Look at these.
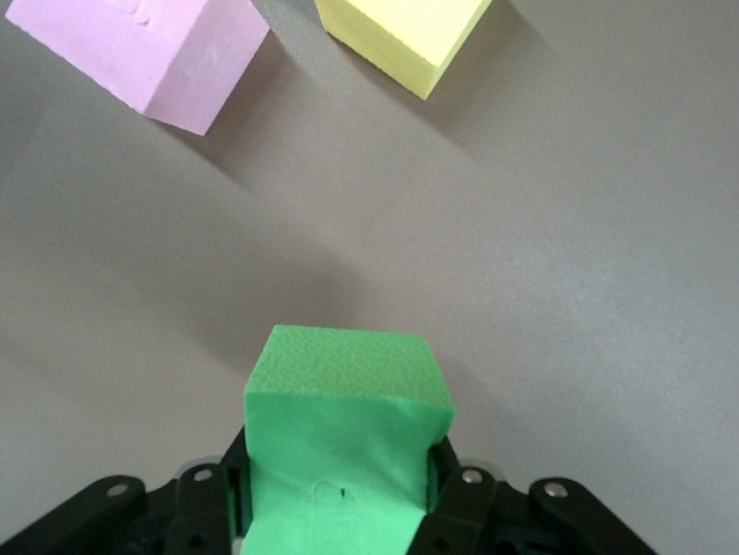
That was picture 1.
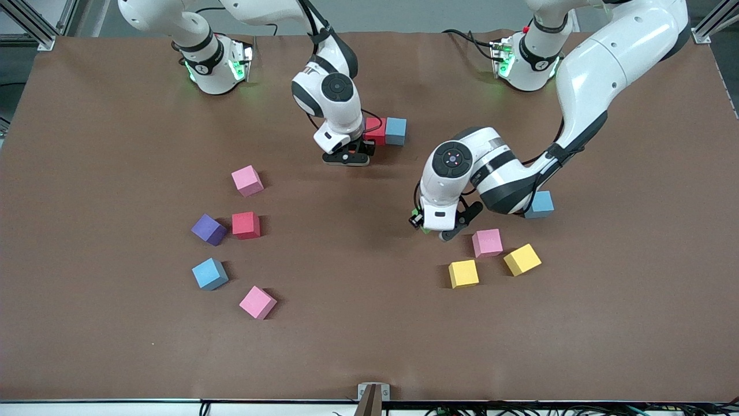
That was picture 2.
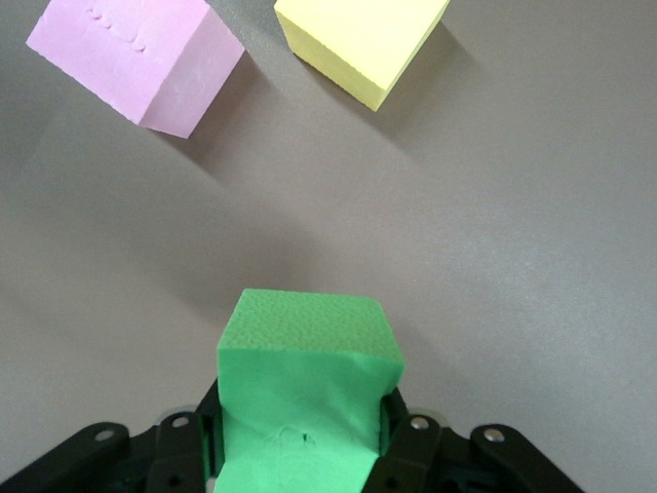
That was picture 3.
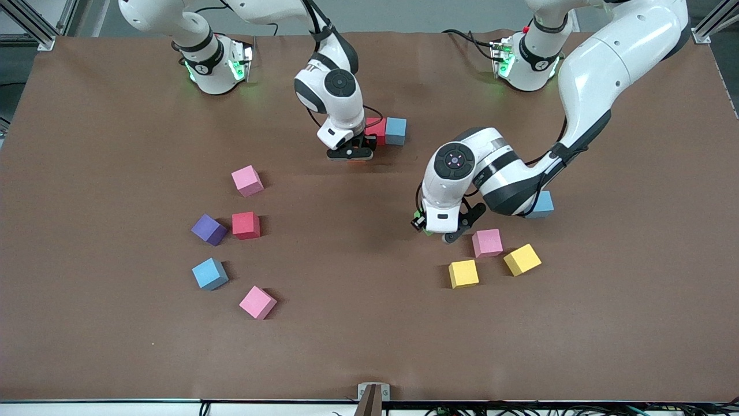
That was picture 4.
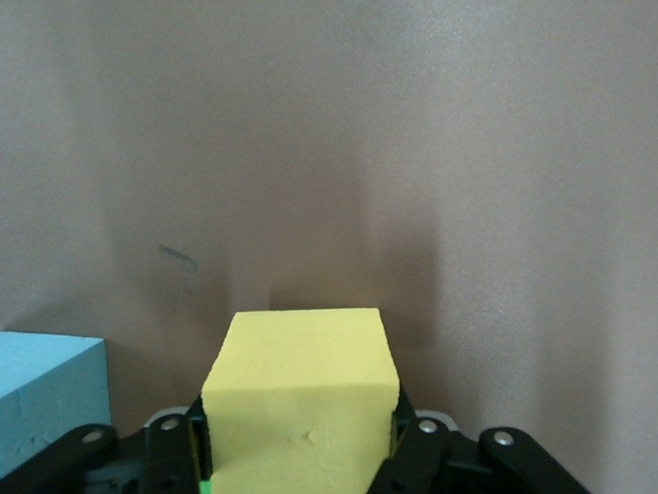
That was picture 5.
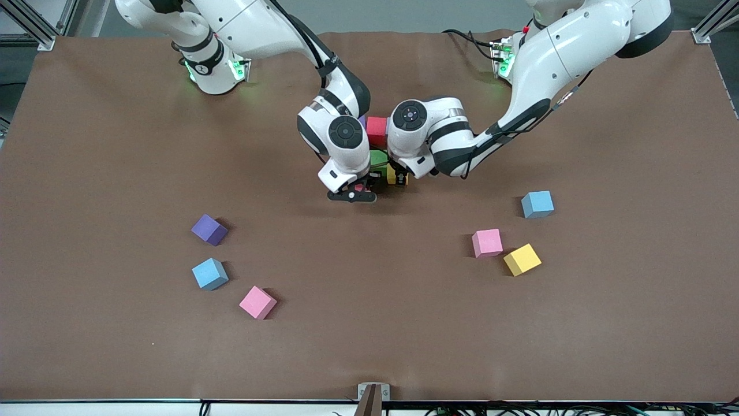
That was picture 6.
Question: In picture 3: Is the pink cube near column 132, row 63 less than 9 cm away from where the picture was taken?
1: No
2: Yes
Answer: 1: No

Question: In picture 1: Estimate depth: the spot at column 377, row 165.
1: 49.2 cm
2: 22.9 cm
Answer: 2: 22.9 cm

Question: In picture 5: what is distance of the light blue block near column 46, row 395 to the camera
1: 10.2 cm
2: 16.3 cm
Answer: 2: 16.3 cm

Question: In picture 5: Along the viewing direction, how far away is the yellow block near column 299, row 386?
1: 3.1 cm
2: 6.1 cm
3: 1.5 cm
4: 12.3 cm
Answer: 4: 12.3 cm

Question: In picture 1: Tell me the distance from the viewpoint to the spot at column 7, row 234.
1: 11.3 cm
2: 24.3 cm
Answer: 2: 24.3 cm

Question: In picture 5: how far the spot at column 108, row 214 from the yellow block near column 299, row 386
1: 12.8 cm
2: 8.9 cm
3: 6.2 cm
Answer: 1: 12.8 cm

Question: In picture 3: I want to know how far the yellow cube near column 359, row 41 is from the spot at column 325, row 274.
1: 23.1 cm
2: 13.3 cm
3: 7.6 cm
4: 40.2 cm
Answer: 2: 13.3 cm

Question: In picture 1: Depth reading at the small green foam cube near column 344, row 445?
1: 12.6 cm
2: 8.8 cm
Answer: 1: 12.6 cm

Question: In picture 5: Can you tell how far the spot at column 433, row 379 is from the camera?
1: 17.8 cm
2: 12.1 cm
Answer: 1: 17.8 cm

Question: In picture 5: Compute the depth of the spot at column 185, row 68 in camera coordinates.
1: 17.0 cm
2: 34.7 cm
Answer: 1: 17.0 cm

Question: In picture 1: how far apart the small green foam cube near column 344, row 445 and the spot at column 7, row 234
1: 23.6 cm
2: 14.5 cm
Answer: 1: 23.6 cm

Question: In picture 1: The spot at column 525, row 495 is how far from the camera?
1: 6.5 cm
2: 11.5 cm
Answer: 2: 11.5 cm

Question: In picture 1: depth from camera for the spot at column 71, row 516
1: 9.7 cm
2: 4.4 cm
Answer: 1: 9.7 cm

